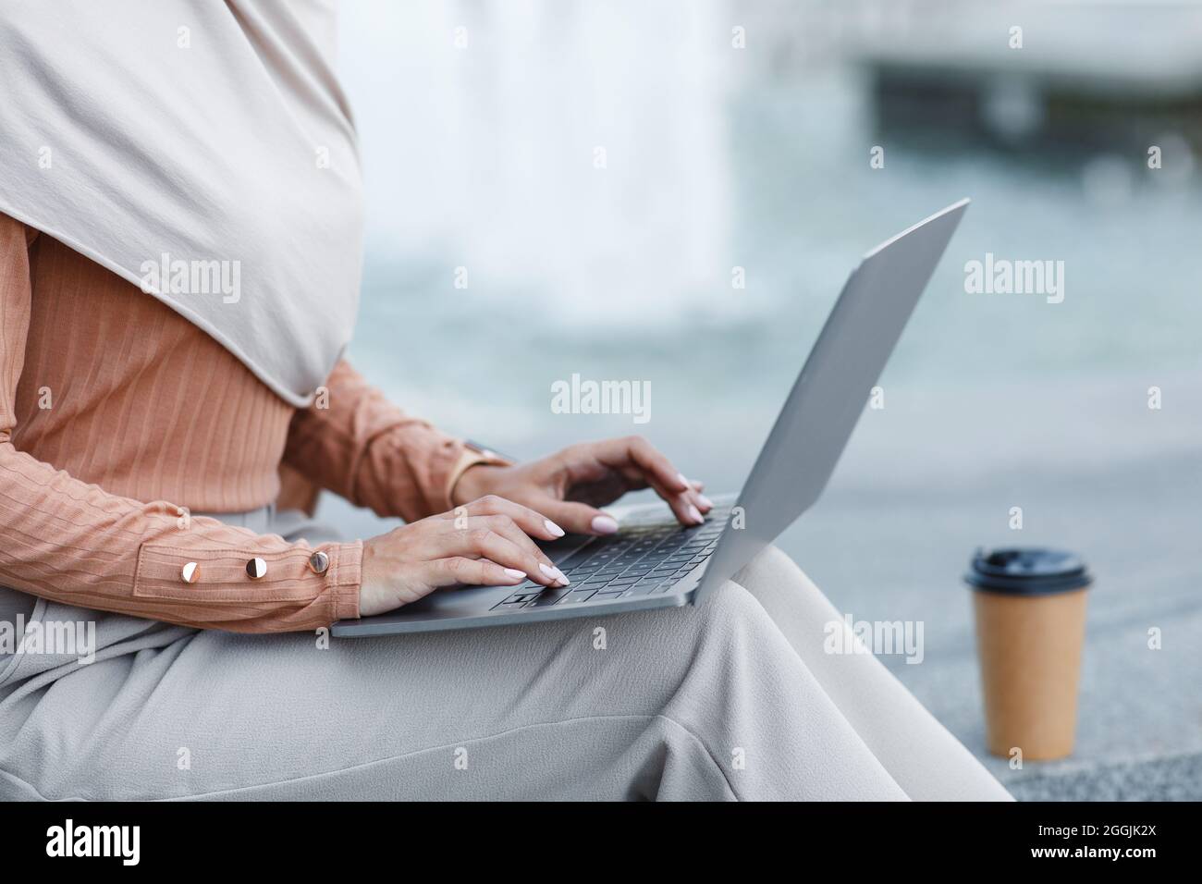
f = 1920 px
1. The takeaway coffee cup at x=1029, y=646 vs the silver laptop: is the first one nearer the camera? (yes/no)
no
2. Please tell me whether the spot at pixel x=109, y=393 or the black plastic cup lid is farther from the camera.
the black plastic cup lid
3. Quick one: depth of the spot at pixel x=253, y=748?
approx. 95.6cm
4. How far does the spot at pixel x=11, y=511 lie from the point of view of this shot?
approx. 95.0cm
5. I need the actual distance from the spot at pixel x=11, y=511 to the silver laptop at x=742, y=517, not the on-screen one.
approx. 36.1cm
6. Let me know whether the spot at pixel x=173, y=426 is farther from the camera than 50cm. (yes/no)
yes
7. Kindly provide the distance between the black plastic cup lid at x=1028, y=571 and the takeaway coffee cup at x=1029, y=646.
approx. 6.0cm
